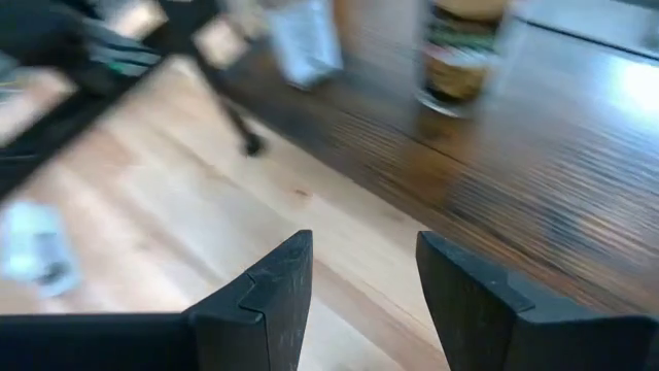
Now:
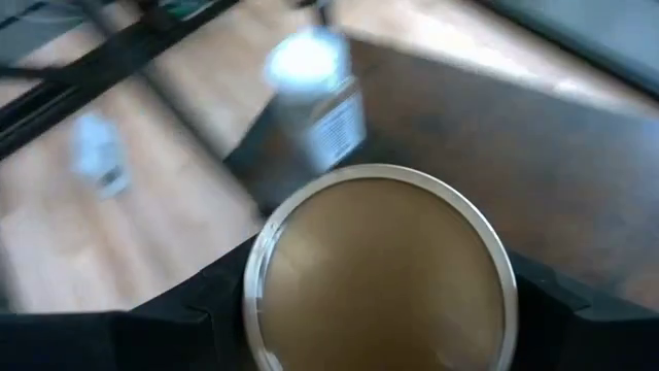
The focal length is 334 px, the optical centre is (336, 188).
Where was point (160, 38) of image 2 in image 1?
[97, 102]
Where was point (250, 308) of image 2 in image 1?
moved
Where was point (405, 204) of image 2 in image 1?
moved
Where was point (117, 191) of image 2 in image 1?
[65, 287]
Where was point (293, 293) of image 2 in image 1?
moved
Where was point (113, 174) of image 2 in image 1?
[57, 268]
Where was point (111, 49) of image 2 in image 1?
[42, 123]
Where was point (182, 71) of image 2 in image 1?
[128, 133]
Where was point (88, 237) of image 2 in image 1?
hidden
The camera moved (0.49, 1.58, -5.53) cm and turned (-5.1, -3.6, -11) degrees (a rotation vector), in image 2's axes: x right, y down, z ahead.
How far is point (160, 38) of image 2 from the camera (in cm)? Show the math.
Match in image 1: (97, 102)
Lens distortion: small
Corrected for the turn = (97, 102) rotated by (5.1, 3.6, 11) degrees = (143, 32)
Disparity in x = 143 - 160 = -17 px
Pixels from centre = 143 - 336 = -193 px
Depth = (focal length * move right - pixels from centre * move ahead) / disparity = (334 * 0.49 - (-193) * (-5.53)) / (-17) = (163.66 - 1067.29) / (-17) = -903.63 / (-17) = 53.2 cm
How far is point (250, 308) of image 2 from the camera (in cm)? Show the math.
Match in image 1: it moved, so can't triangulate
Depth ≈ 7.4 cm
